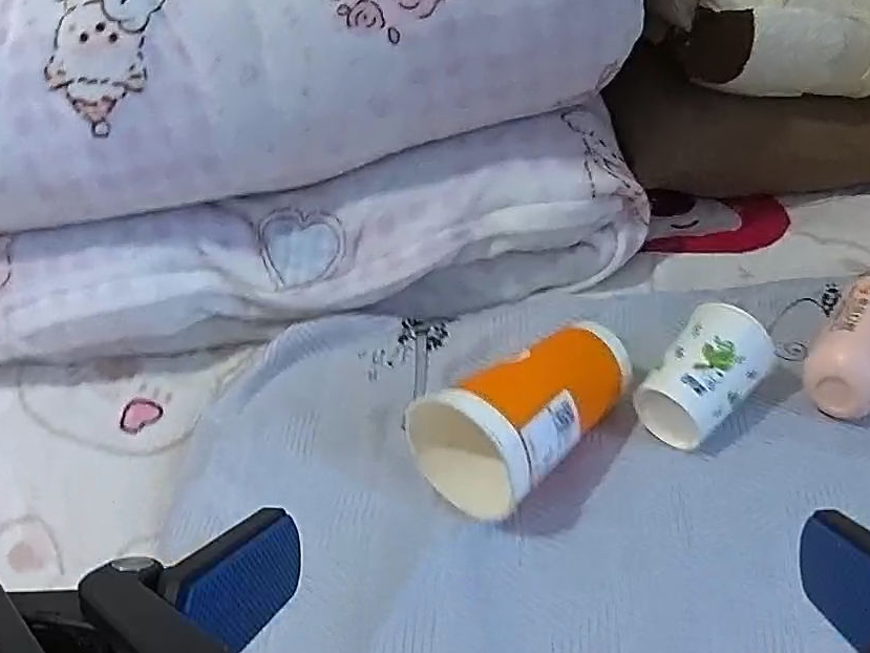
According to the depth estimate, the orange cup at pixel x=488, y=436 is 416 mm from the camera.
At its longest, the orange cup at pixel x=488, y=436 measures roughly 148 mm.
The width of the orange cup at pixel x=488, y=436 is 69 mm.
